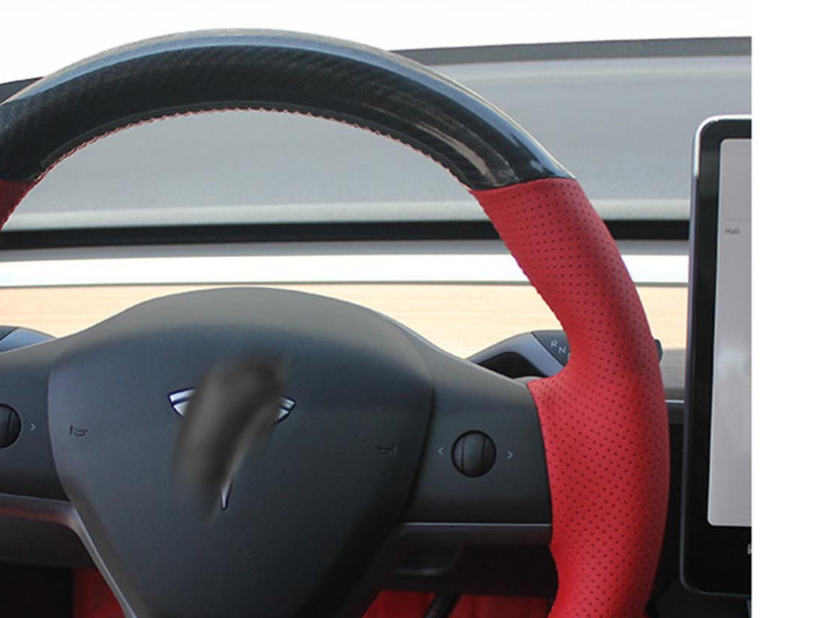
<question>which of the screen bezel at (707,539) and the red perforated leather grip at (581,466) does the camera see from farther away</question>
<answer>the screen bezel</answer>
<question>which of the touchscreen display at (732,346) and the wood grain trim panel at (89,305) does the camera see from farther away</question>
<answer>the wood grain trim panel</answer>
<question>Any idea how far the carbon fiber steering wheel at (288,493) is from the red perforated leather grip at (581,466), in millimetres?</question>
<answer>around 129 mm</answer>
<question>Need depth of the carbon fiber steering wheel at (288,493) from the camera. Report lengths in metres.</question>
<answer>around 0.610 m</answer>
